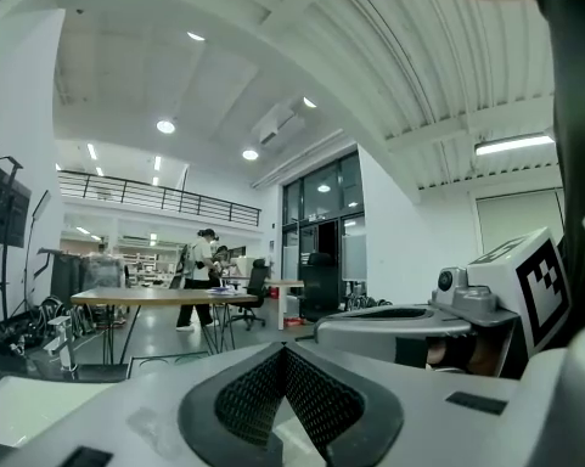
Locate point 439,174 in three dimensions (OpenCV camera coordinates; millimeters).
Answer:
(2576, -1084, 2744)

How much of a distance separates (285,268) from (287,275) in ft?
0.952

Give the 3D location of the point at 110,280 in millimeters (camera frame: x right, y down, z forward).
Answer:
(-2520, 587, 1805)

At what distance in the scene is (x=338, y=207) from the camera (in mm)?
5402

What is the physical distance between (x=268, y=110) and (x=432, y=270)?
568.2 cm

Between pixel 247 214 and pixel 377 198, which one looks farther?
pixel 247 214

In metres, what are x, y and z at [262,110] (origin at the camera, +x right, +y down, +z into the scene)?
(-0.824, -3.595, 4.820)

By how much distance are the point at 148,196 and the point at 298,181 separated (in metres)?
5.195

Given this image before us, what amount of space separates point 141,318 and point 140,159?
6.587 metres

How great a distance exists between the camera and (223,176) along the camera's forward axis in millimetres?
7044

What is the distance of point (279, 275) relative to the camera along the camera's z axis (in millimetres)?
6398

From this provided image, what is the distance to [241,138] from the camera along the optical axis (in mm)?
5844

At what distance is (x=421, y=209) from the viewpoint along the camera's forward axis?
3.356 meters

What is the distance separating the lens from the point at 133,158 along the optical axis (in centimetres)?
555.1

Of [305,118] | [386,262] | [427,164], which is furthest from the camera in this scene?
[305,118]

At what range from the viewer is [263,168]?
24.196 ft

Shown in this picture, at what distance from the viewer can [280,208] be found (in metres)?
6.971

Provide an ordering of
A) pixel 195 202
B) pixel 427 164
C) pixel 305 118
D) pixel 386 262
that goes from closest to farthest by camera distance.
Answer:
pixel 427 164 < pixel 386 262 < pixel 305 118 < pixel 195 202

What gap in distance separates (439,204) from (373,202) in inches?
55.96

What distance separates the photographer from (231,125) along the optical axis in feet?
17.490

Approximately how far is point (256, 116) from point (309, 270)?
4.986 meters

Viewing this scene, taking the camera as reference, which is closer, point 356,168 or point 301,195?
point 356,168
